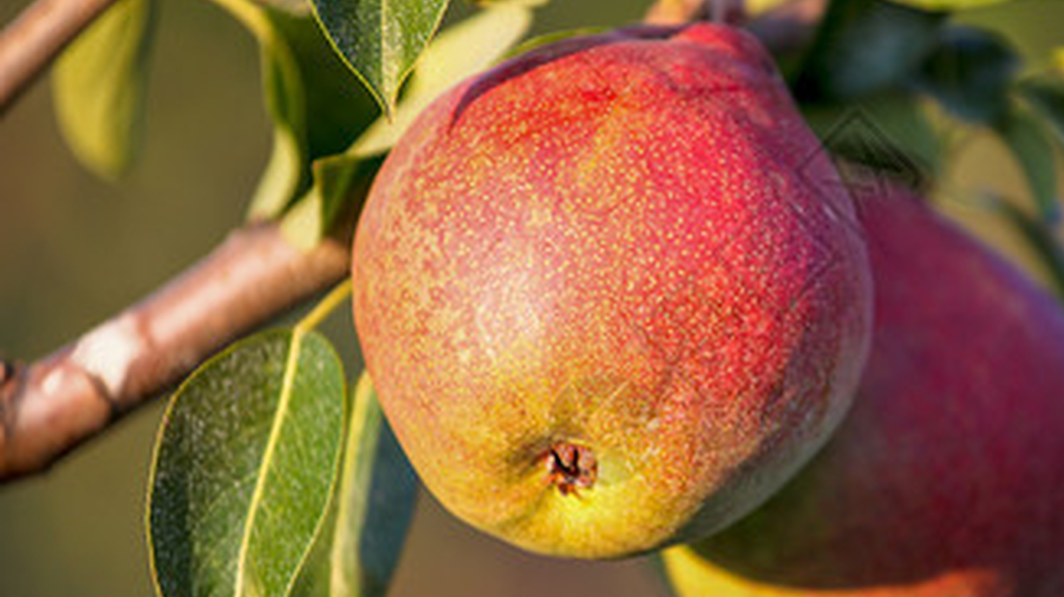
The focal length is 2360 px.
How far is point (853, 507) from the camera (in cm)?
39.6
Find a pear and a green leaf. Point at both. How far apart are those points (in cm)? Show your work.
Pear: pixel (615, 291), depth ~ 31.4 cm
Green leaf: pixel (243, 504), depth ~ 34.9 cm
Difference across the image ~ 6.5 cm
Depth difference = 34.9 - 31.4 = 3.5 cm
Total distance = sqrt(difference across the image**2 + depth difference**2) = sqrt(6.5**2 + 3.5**2) = 7.4 cm
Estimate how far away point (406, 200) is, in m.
0.33
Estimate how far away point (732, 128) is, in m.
0.33
